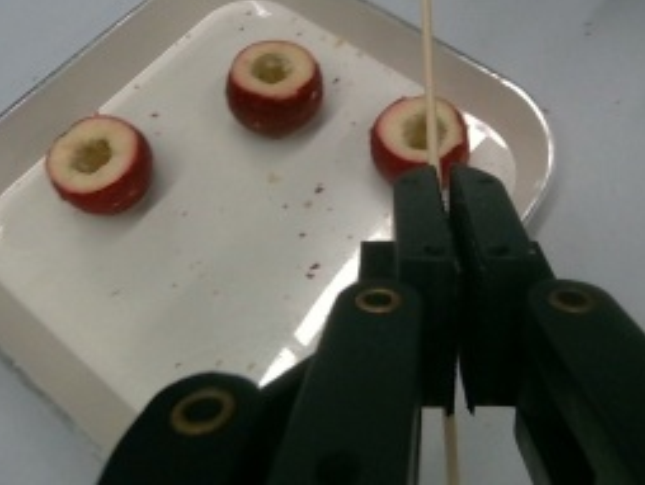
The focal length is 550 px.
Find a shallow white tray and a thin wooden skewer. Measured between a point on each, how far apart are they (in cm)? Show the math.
Shallow white tray: at (186, 288), depth ≈ 16.3 cm
Thin wooden skewer: at (432, 130), depth ≈ 14.6 cm
Offset across the image ≈ 8.4 cm
Depth offset = 16.3 - 14.6 = 1.7 cm
Distance = sqrt(offset across the image^2 + depth offset^2) = sqrt(8.4^2 + 1.7^2) = 8.6 cm
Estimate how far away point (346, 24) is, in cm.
20.0
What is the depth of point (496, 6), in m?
0.217
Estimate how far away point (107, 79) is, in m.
0.191
